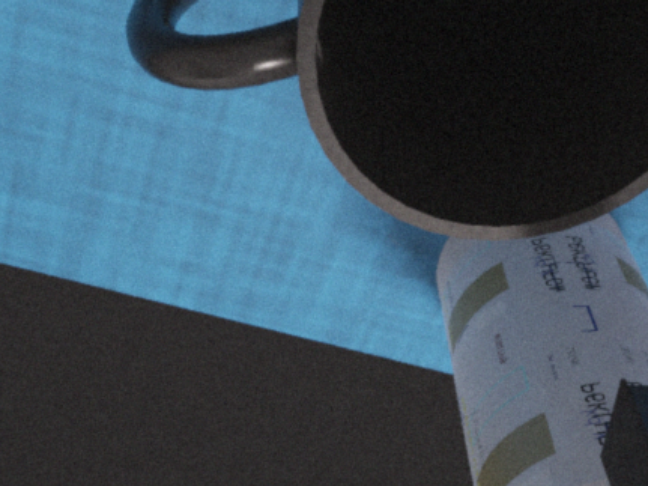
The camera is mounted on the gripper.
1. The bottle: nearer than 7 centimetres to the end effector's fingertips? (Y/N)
N
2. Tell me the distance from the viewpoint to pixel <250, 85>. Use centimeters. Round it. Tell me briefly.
The z-distance from the camera to pixel <250, 85> is 16 centimetres.
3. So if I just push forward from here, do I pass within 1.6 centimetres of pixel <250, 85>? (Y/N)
N
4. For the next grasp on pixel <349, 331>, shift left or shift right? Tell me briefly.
In the photo, pixel <349, 331> is found to the right of the gripper.
